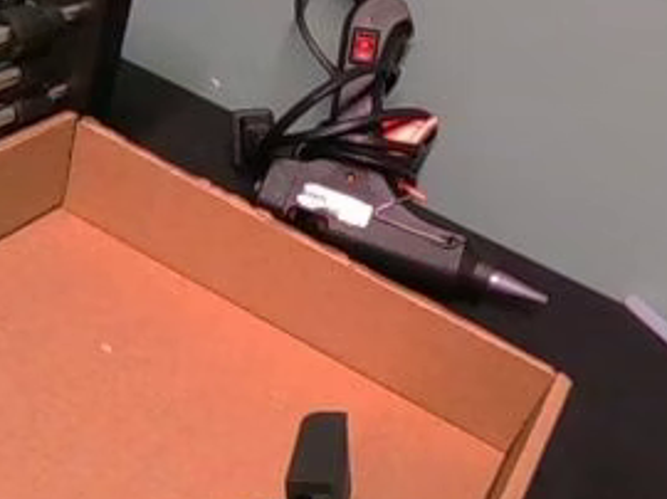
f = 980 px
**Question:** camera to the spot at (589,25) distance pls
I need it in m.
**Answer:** about 0.378 m

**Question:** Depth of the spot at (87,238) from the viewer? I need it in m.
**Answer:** about 0.375 m

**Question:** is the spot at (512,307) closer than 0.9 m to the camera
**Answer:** yes

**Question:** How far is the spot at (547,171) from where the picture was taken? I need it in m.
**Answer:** about 0.418 m

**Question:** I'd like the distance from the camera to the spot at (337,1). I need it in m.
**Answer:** about 0.427 m

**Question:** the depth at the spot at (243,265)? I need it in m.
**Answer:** about 0.357 m

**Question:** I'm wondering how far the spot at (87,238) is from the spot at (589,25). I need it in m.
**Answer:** about 0.208 m

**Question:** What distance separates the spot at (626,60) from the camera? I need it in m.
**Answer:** about 0.377 m

